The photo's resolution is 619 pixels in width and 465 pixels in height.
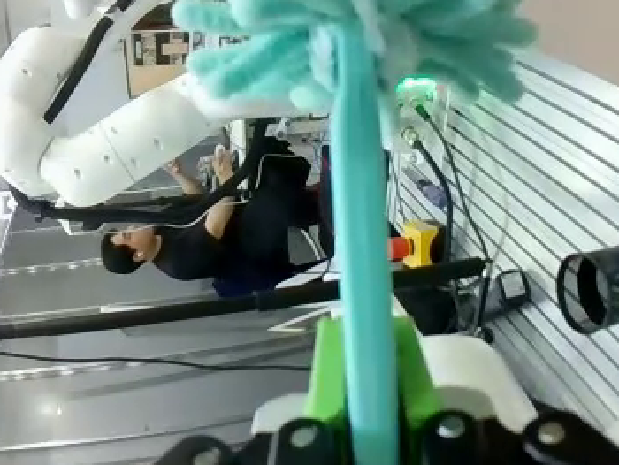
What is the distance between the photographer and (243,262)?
9.986ft

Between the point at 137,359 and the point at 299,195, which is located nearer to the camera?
the point at 299,195

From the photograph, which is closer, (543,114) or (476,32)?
(476,32)

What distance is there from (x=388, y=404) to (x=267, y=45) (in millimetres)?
78

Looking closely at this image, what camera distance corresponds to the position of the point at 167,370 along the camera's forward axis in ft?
12.88

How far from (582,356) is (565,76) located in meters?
0.34

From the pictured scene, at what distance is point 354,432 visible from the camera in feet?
0.39

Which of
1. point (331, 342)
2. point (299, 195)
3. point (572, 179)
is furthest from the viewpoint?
point (299, 195)

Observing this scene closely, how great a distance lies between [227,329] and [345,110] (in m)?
4.11

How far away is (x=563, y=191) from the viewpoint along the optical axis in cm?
73.2

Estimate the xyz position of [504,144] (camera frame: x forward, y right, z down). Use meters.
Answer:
(0.839, 0.268, -0.120)

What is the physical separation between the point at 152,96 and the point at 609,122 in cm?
64.6

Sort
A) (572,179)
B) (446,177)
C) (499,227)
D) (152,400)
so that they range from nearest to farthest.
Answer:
(572,179) < (499,227) < (446,177) < (152,400)

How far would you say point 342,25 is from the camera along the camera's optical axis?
0.12m

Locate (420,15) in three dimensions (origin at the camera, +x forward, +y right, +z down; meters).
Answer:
(0.126, 0.023, -0.045)

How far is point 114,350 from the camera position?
12.767 ft

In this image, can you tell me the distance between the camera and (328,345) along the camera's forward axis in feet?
0.46

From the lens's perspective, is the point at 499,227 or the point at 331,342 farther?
the point at 499,227

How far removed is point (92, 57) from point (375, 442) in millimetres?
1011

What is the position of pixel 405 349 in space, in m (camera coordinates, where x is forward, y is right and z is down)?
(0.135, 0.021, 0.025)

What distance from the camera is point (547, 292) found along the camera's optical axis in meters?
0.79

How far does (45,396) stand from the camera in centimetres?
349.0

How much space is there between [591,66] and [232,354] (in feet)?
12.35
